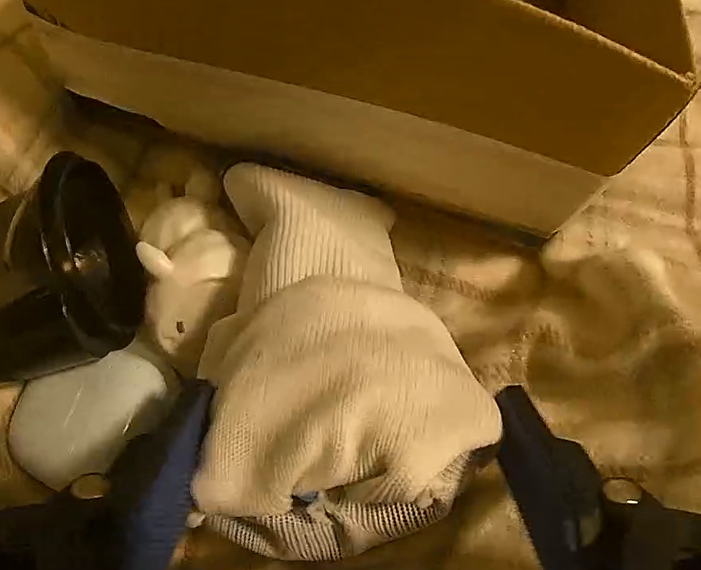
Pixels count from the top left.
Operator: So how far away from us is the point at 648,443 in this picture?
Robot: Approximately 4.3 in.
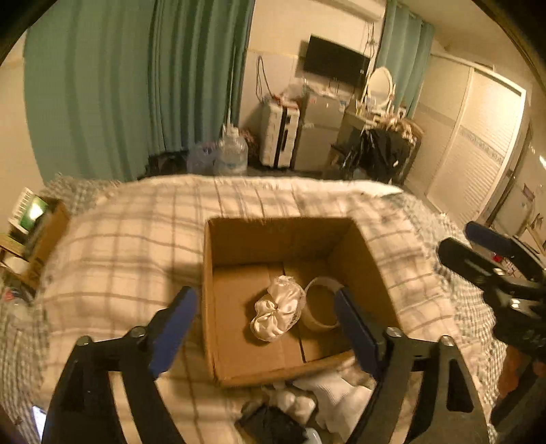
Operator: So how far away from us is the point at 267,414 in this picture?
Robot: Approximately 7.2 in.
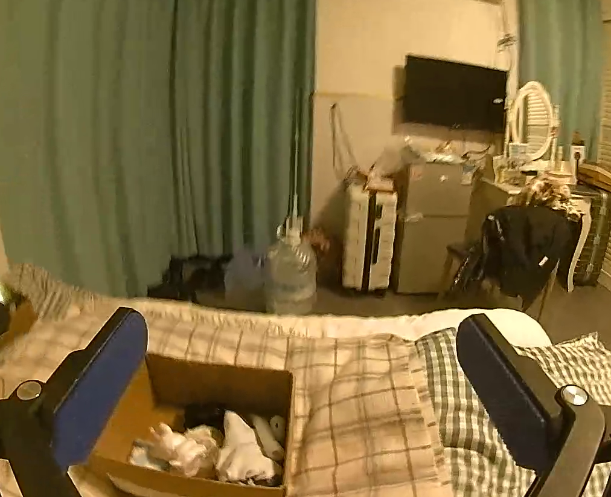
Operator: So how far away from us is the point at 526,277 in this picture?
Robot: Approximately 51.8 in.
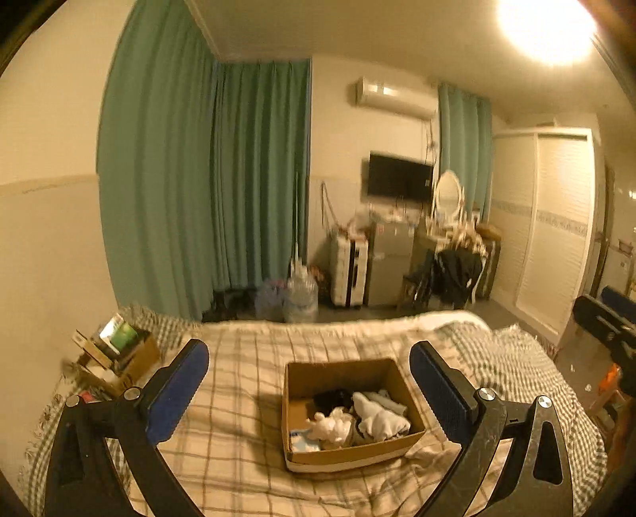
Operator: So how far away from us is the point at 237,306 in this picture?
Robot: Approximately 84.1 in.
